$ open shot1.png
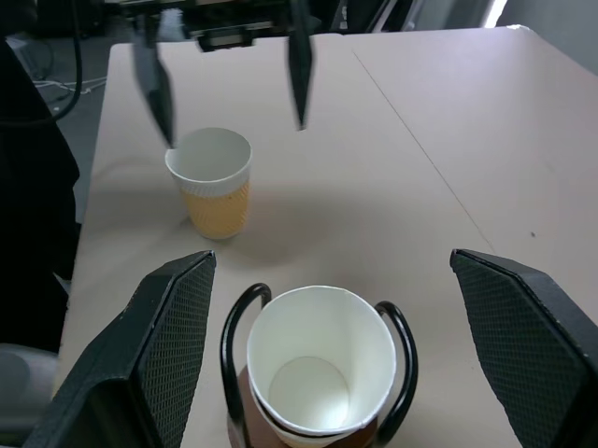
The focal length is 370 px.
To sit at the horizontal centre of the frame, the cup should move right.
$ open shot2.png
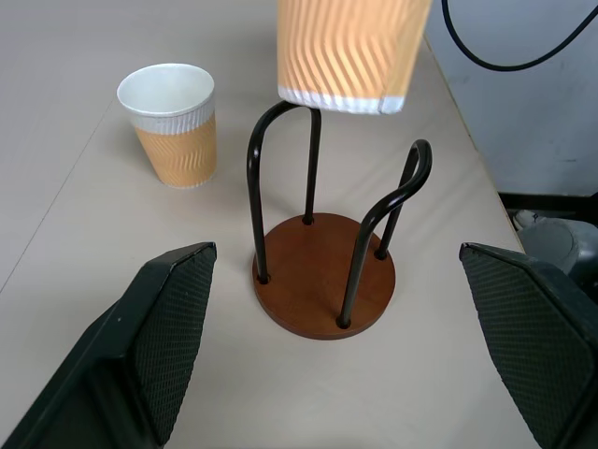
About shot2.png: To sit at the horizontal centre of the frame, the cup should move right.
